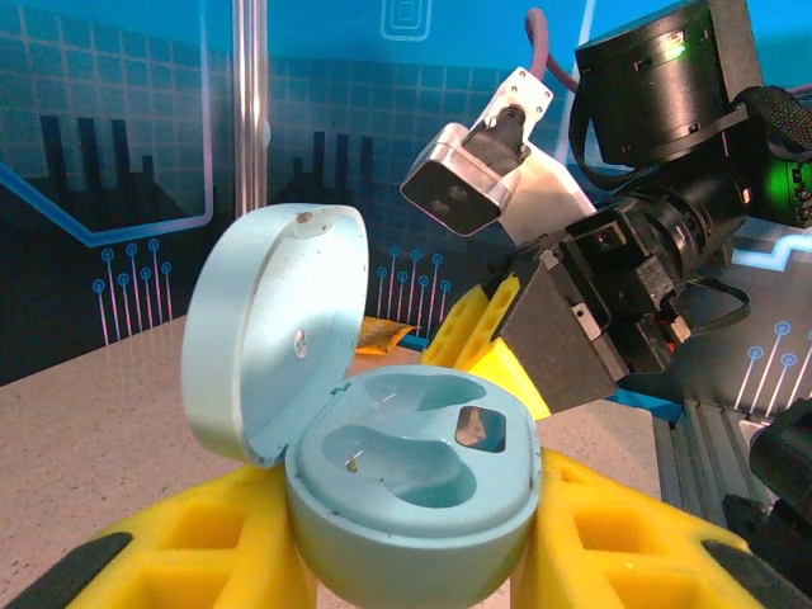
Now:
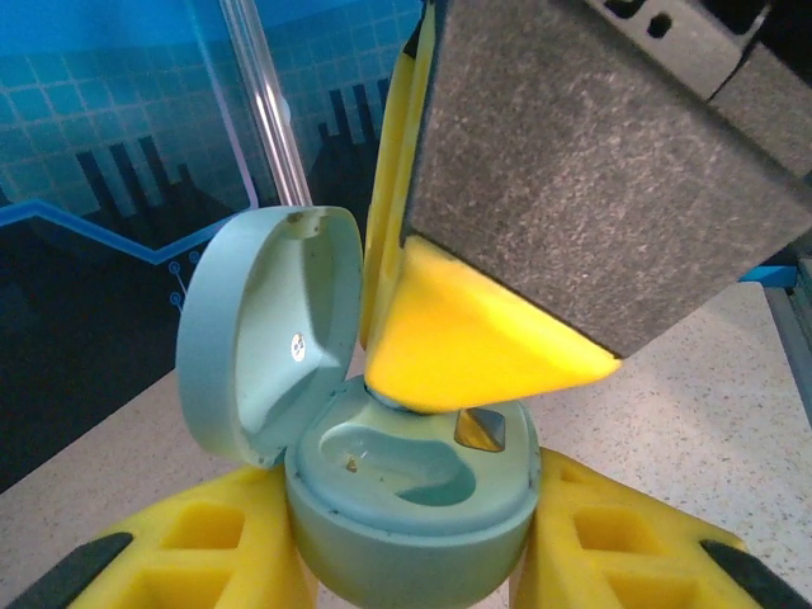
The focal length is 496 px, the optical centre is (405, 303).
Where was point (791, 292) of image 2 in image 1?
[673, 427]
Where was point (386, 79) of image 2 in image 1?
[371, 138]
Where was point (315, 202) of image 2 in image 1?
hidden
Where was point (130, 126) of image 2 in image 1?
[106, 104]
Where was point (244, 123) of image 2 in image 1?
[222, 134]
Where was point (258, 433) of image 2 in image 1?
moved
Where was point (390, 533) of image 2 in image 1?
moved
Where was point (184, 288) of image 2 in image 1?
[111, 278]
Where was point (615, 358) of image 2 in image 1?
moved
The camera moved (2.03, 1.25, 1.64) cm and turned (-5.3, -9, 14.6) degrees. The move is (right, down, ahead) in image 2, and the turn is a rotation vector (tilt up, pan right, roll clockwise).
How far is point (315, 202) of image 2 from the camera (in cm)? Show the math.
Same point in image 1: hidden, so can't triangulate
Estimated depth: about 87.7 cm
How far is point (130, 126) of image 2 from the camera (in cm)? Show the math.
Same point in image 1: (106, 104)
Lens distortion: small
Without the rotation = (106, 104) rotated by (5.3, 9, -14.6) degrees = (153, 138)
Disparity in x = 153 - 130 = 23 px
Pixels from centre = 153 - 405 = -252 px
Depth = (focal length * move right - pixels from centre * move ahead) / disparity = (496 * 2.03 - (-252) * 1.64) / 23 = (1006.88 - (-413.28)) / 23 = 1420.16 / 23 = 61.7 cm
